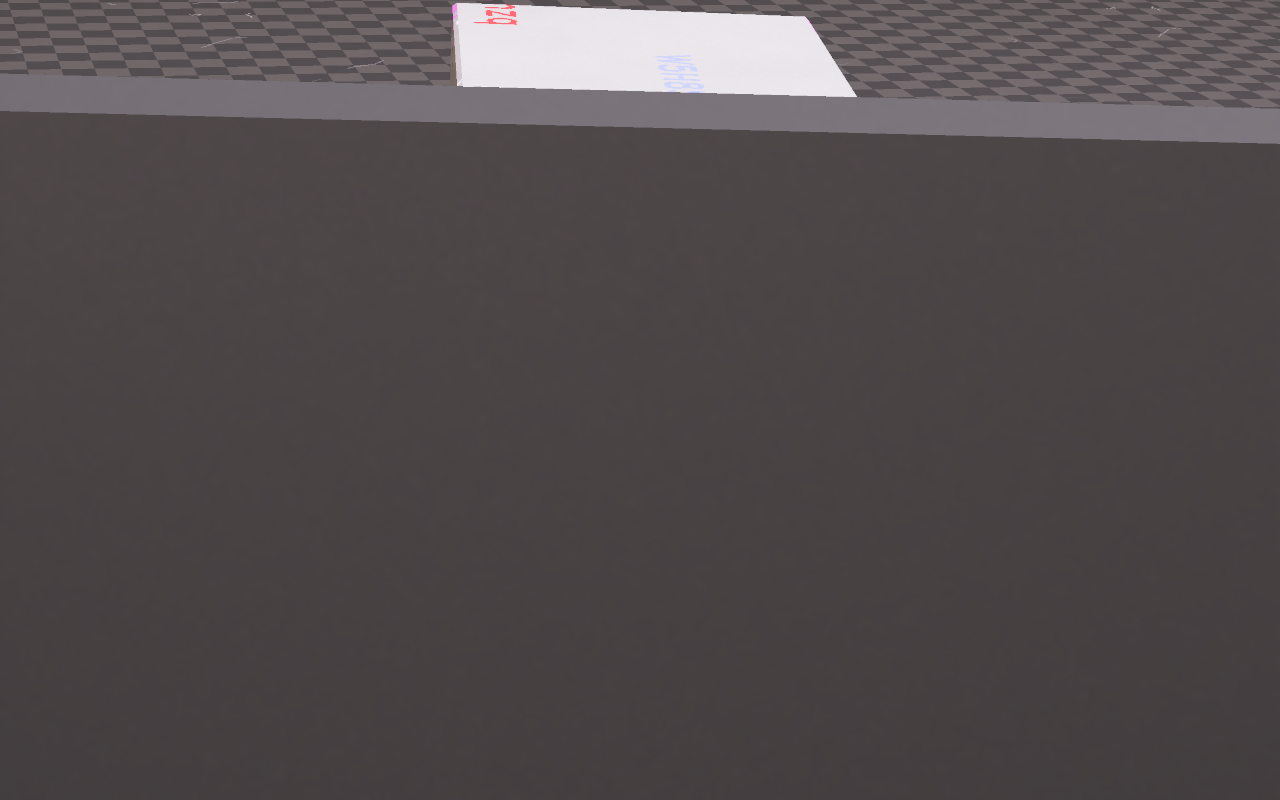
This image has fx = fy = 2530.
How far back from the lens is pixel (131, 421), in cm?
Roughly 19.5 cm

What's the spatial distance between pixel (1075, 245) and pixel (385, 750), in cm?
Roughly 6.9 cm

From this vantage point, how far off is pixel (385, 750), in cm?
Roughly 20.8 cm

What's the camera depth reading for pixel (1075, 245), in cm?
Roughly 19.9 cm

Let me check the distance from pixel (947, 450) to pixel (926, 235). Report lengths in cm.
Roughly 1.8 cm

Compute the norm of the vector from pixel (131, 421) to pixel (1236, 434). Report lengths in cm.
Roughly 8.9 cm

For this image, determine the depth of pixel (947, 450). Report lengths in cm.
Roughly 20.4 cm

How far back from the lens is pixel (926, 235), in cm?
Roughly 19.7 cm

